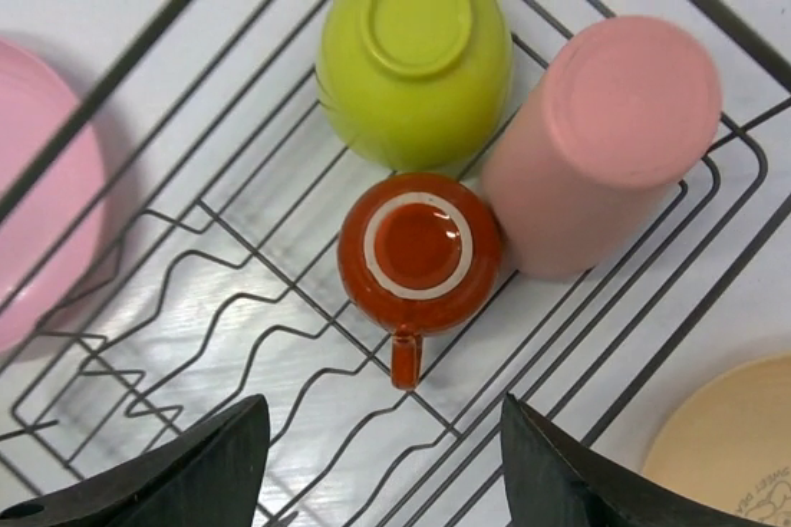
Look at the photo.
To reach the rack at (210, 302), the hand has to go left.
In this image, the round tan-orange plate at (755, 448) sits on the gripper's right.
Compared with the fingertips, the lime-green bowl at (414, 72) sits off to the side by 0.01 meters right.
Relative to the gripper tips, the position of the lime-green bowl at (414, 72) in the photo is higher.
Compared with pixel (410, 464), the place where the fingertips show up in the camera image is higher.
